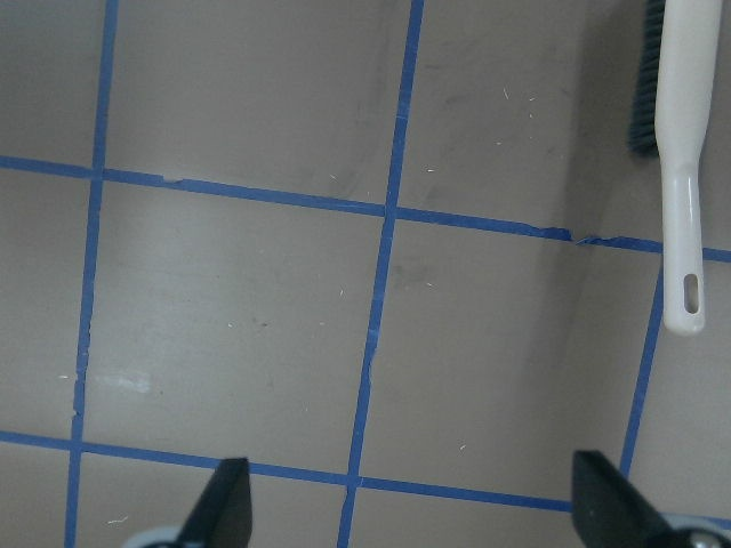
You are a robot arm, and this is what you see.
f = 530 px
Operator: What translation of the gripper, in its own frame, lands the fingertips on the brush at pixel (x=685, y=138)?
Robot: right: 21.7 cm, up: 13.4 cm, forward: 24.1 cm
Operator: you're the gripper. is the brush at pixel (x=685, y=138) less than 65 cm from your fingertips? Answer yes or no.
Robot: yes
